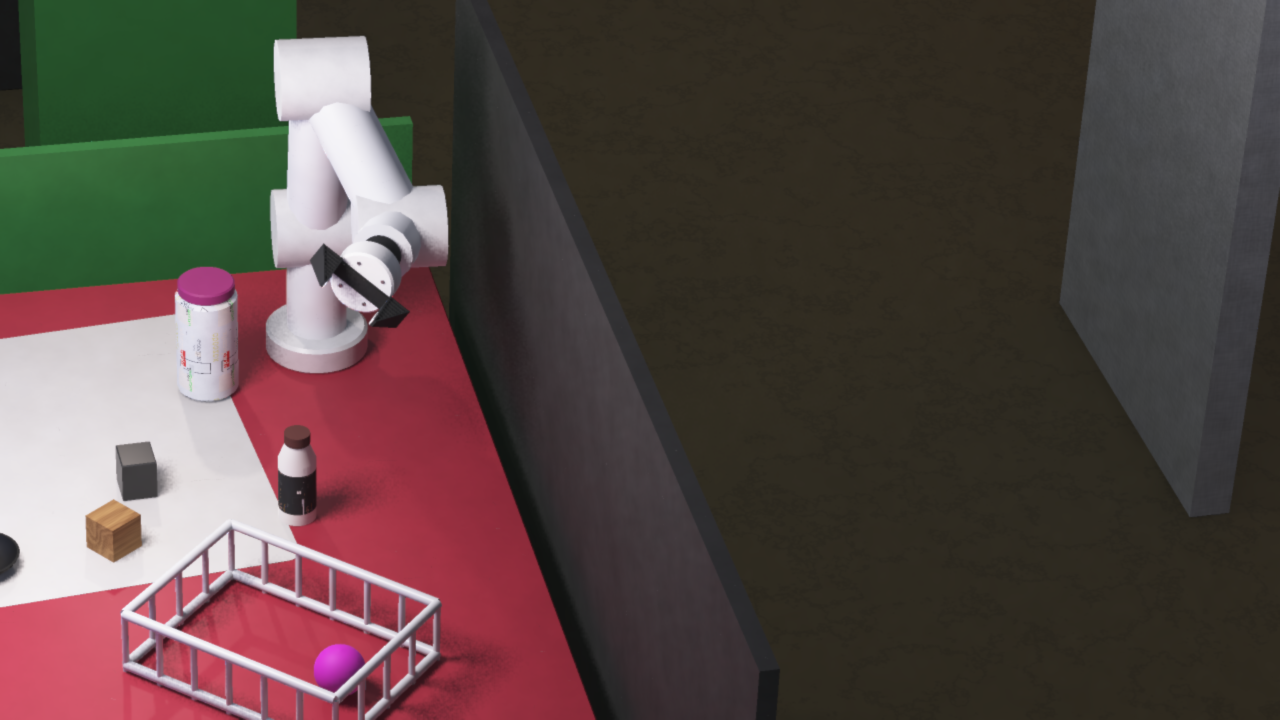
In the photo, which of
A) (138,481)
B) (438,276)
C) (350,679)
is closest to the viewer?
(350,679)

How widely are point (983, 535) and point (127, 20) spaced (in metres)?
1.511

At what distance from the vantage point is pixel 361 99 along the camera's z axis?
14.840ft

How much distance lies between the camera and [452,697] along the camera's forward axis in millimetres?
4261

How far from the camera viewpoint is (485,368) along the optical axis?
4872 mm

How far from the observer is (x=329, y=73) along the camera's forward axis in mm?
4508

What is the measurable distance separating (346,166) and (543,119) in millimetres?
2474

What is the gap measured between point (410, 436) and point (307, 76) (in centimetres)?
46.3

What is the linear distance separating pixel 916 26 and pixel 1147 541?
1648mm

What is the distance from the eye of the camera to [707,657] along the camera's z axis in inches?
151.97

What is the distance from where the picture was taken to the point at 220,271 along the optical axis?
4678 mm

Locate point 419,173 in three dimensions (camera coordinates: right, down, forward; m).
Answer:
(-0.382, -0.324, 6.820)

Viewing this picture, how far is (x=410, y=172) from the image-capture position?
5.119 metres

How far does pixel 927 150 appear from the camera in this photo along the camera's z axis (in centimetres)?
696.5

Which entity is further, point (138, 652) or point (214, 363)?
point (214, 363)

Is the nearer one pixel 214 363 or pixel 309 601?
pixel 309 601

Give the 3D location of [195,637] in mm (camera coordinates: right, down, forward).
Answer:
(-475, 296, 4198)
